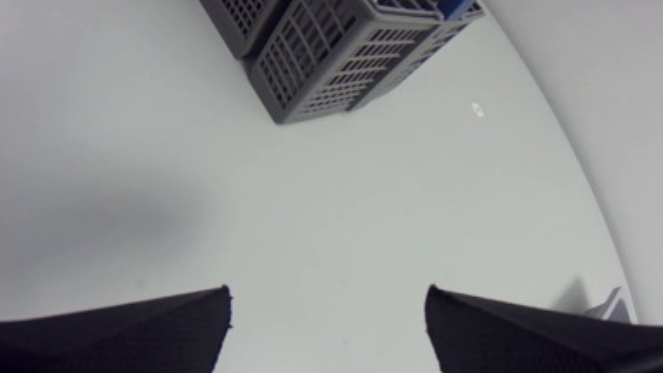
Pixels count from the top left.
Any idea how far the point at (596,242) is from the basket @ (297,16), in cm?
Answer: 53.9 centimeters
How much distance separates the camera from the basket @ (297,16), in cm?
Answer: 22.5 centimeters
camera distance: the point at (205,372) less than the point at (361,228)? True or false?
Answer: true
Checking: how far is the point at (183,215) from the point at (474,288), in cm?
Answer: 24.0 centimeters
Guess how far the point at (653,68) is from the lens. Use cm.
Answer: 45.0 centimeters
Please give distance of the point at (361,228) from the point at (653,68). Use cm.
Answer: 56.1 centimeters
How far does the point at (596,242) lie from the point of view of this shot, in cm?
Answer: 50.1 centimeters
